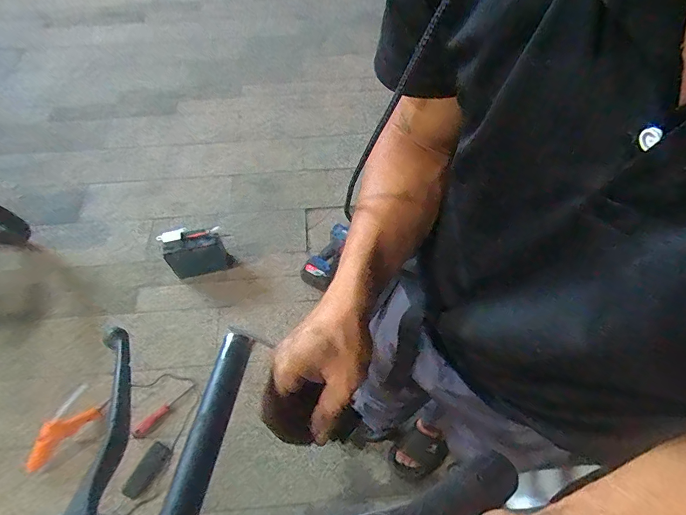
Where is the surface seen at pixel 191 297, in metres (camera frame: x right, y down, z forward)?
(-0.486, 0.129, 1.299)

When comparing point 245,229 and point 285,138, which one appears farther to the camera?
point 285,138

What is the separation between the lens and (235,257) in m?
1.398

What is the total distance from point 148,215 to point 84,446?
72.0cm

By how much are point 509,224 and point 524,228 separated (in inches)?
0.43

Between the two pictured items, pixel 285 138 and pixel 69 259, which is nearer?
pixel 69 259

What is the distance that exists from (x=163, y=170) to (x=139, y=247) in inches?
14.45

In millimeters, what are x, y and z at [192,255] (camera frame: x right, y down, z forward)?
(-469, -6, 1261)

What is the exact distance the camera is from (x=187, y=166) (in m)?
1.585

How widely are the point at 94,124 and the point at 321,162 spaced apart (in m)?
0.847

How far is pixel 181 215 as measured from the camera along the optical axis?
4.618 ft

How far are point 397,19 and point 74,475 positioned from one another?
1299 millimetres

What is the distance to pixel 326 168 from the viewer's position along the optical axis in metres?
1.617

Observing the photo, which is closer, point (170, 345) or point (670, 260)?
point (670, 260)

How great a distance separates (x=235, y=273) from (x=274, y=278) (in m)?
0.134

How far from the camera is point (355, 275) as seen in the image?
0.346 meters

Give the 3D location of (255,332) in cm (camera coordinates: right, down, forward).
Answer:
(-27.6, 23.5, 127.6)

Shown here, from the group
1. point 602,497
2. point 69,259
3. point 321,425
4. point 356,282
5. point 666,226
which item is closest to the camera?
point 666,226

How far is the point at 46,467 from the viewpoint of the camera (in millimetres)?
1041

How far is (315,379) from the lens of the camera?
1.023 ft

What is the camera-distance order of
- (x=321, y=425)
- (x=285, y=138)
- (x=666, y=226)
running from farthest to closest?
(x=285, y=138) → (x=321, y=425) → (x=666, y=226)

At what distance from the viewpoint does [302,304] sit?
1323 millimetres

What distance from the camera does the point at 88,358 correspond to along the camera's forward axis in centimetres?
116.4
